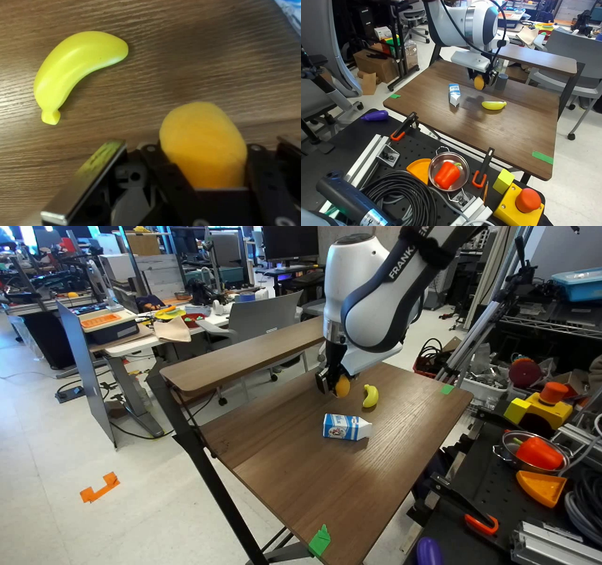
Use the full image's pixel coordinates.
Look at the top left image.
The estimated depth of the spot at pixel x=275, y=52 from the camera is 0.177 metres.
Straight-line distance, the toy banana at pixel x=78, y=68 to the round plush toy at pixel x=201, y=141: 0.106 metres.
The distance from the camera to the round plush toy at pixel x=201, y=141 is 0.128 metres.
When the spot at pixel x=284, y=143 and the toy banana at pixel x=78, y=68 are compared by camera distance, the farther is the toy banana at pixel x=78, y=68.
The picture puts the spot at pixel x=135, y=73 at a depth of 0.197 metres.
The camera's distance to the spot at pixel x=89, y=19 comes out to 0.180 metres.
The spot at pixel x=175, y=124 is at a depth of 0.141 metres.
